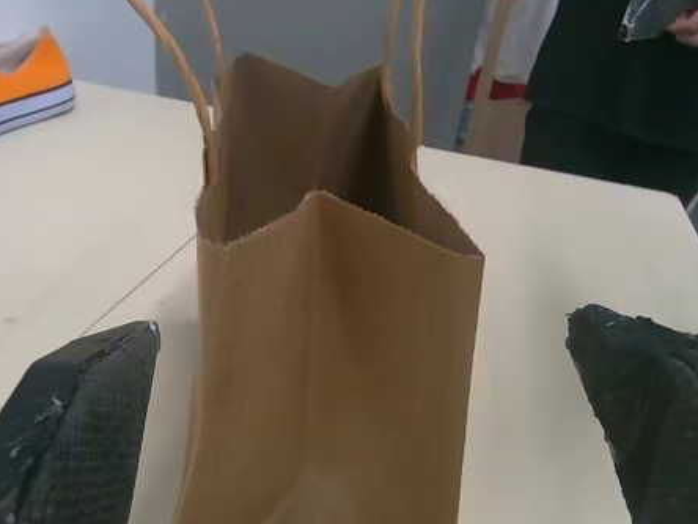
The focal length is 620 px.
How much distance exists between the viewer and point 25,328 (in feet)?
1.100

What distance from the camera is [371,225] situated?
16.6cm

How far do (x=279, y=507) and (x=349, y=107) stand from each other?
0.514 ft

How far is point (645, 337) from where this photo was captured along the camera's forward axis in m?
0.085

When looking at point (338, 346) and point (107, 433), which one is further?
point (338, 346)

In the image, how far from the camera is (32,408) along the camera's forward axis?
0.067 metres

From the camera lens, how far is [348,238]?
6.82 inches

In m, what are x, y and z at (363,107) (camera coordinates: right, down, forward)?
(0.006, -0.062, 0.253)

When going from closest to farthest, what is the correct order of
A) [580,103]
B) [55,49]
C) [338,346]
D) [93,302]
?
[338,346] < [93,302] < [55,49] < [580,103]

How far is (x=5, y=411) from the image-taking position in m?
0.067

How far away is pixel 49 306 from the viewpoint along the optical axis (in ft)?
1.163

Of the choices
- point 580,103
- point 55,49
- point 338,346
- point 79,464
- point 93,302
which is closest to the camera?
point 79,464

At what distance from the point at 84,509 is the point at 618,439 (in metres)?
0.071

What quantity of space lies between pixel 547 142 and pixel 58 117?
2.266ft

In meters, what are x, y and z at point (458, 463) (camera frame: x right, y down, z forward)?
(0.031, 0.057, 0.172)

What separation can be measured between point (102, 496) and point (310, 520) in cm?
16.7

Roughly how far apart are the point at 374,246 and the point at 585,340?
0.079m

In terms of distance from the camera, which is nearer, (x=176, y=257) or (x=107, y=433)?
(x=107, y=433)

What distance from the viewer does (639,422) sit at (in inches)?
3.21

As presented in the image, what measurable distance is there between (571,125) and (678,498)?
0.942 m

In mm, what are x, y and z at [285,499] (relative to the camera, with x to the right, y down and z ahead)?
(-23, 88, 224)

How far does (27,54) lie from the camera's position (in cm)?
62.5

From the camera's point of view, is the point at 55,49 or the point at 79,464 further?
the point at 55,49
